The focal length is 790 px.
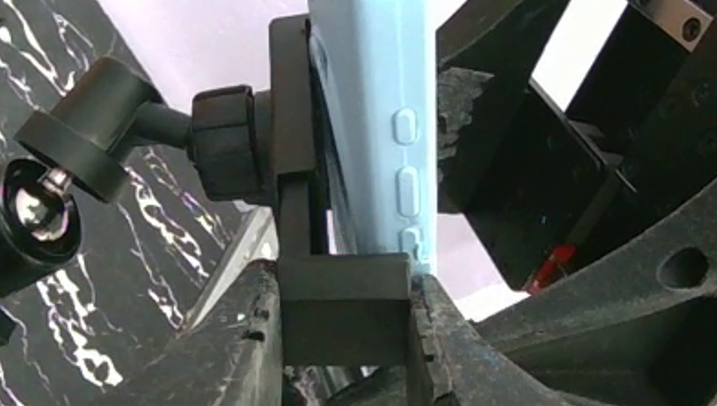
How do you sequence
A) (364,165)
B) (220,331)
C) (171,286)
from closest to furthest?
1. (220,331)
2. (364,165)
3. (171,286)

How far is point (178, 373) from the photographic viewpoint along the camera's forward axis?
92mm

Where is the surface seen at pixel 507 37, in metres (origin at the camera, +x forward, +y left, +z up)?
(0.221, -0.042, 0.046)

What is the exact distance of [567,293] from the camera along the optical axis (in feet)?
0.521

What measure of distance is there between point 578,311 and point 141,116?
10.7 centimetres

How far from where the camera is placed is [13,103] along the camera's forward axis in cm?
52.6

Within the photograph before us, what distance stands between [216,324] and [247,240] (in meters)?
0.633

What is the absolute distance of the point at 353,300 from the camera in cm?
12.9

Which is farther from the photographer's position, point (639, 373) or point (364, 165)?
point (639, 373)

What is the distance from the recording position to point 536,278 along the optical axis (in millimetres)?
231

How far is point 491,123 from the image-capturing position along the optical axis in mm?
239

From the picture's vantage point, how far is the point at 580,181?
0.713 feet

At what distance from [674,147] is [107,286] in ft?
1.411

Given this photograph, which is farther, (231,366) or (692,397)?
(692,397)

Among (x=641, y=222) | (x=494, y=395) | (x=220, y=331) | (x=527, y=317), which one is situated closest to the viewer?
(x=494, y=395)

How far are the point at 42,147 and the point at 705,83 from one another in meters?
0.151

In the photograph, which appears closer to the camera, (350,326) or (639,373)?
(350,326)

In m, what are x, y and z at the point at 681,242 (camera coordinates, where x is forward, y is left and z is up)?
(0.154, -0.063, -0.008)

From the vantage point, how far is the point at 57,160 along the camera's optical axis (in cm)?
17.4

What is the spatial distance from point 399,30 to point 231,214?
630 millimetres

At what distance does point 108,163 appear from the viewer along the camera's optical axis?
0.180 metres

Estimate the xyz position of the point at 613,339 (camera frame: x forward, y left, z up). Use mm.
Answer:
(170, -55, -29)
